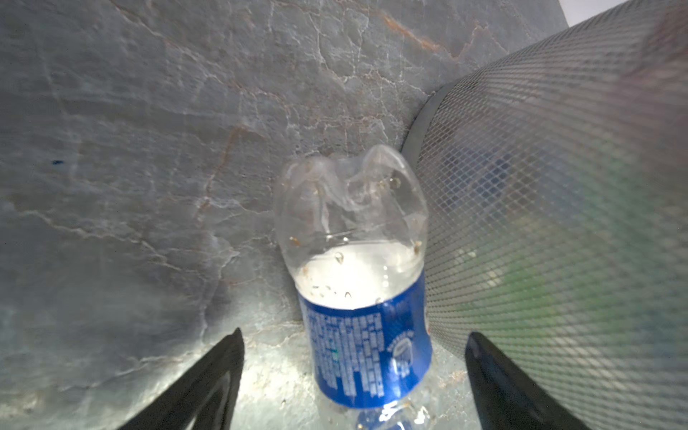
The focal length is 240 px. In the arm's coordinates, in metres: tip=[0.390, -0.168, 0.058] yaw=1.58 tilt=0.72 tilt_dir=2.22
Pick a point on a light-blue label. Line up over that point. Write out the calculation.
Light-blue label: at (371, 345)
Spot straight below the gripper: (346, 351)
Offset right in the image ~ 0.003 m
Offset up in the image ~ 0.006 m
Image right, in the arm's axes = (cos(yaw), sin(yaw)) = (cos(1.58), sin(1.58)) = (-0.009, 1.000)
Image up, in the arm's axes = (-sin(yaw), cos(yaw)) = (-1.000, -0.009)
Move = offset right * image right + offset up * image up = 0.003 * (-0.009, 1.000) + 0.006 * (-1.000, -0.009) = (-0.006, 0.003) m
Target = tip + move = (0.390, -0.168) + (-0.006, 0.003) = (0.384, -0.165) m
Length of the move = sqrt((-0.006)**2 + 0.003**2) = 0.007 m
Lined up before moving (within 0.02 m)? 0.007 < 0.02, so yes
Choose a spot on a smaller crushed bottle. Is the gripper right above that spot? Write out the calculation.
Smaller crushed bottle: at (354, 305)
Spot straight below the gripper: (346, 351)
Offset right in the image ~ -0.003 m
Offset up in the image ~ 0.021 m
Image right, in the arm's axes = (cos(yaw), sin(yaw)) = (cos(1.58), sin(1.58)) = (-0.009, 1.000)
Image up, in the arm's axes = (-sin(yaw), cos(yaw)) = (-1.000, -0.009)
Move = offset right * image right + offset up * image up = -0.003 * (-0.009, 1.000) + 0.021 * (-1.000, -0.009) = (-0.021, -0.003) m
Target = tip + move = (0.390, -0.168) + (-0.021, -0.003) = (0.369, -0.171) m
Length of the move = sqrt((-0.021)**2 + (-0.003)**2) = 0.021 m
Lined up (within 0.02 m)? 0.021 >= 0.02, so no
